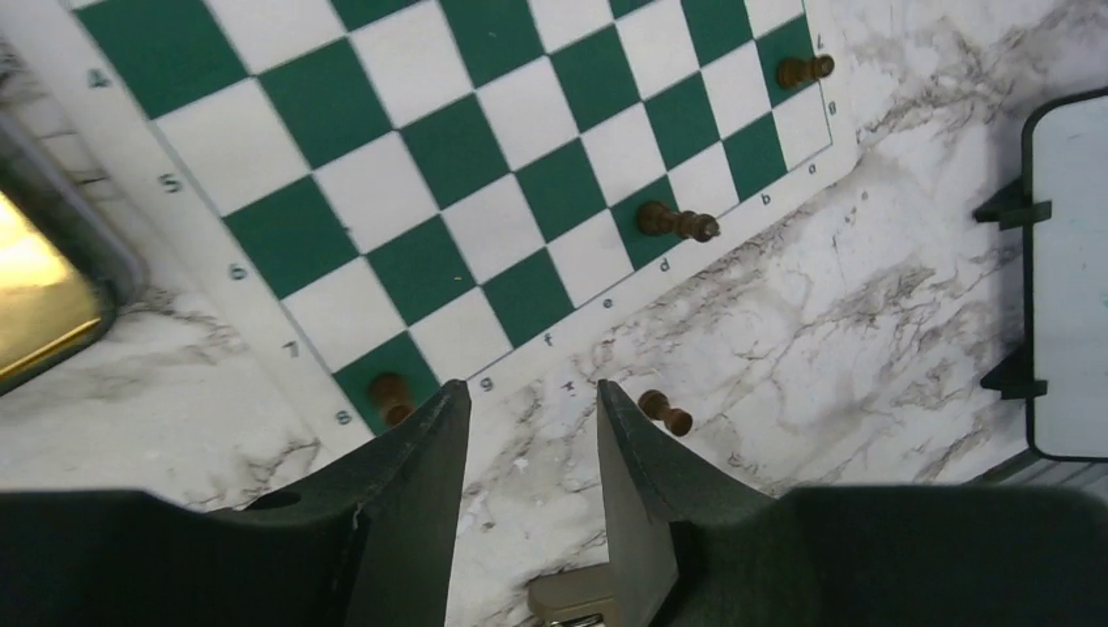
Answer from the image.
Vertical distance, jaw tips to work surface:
12 cm
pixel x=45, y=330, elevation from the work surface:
5 cm
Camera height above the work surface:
25 cm
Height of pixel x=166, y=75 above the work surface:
0 cm
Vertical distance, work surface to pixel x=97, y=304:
5 cm
